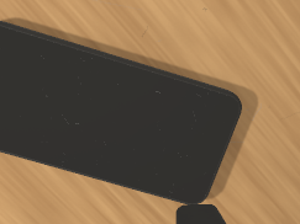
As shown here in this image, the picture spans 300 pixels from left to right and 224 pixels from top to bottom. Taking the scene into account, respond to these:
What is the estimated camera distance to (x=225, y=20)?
241mm

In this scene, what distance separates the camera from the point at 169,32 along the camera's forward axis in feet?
0.791

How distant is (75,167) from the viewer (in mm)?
249

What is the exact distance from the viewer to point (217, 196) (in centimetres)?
26.8

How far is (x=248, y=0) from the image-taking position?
23.9cm
